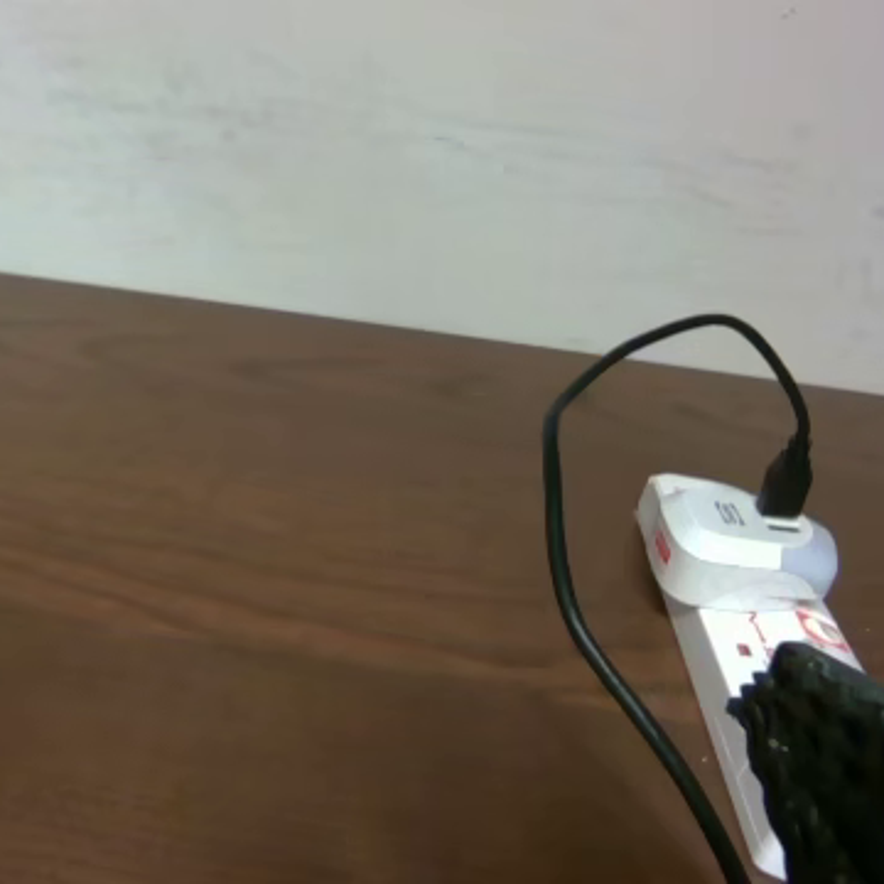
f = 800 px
Taken left-right from the claw, the socket @ [715, 649] is located 14.9 cm to the right.
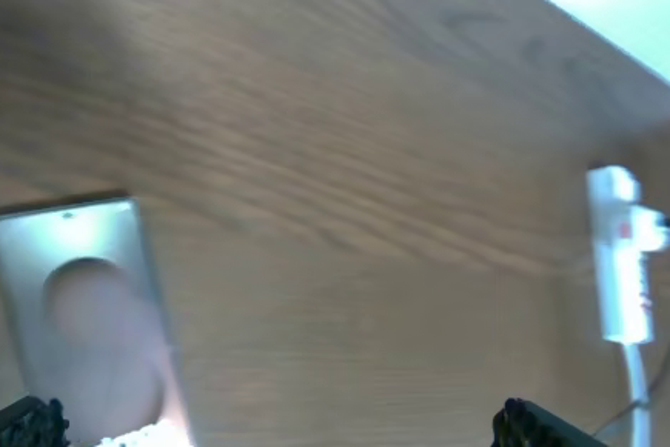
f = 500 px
Taken left-right from the claw, the phone @ [91, 327] is located 9.9 cm to the left.
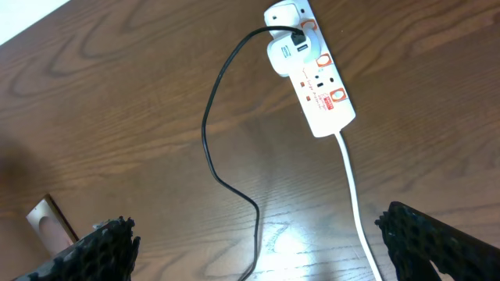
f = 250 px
Taken left-right from the claw, the socket @ [317, 86] is located 9.8 cm to the right.
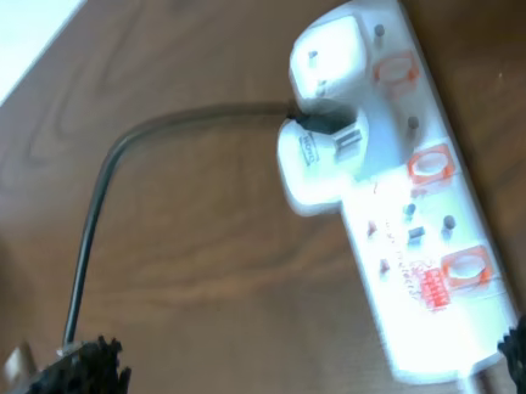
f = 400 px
Taken left-right from the claw, the charger @ [217, 114] is located 6.7 cm to the left.
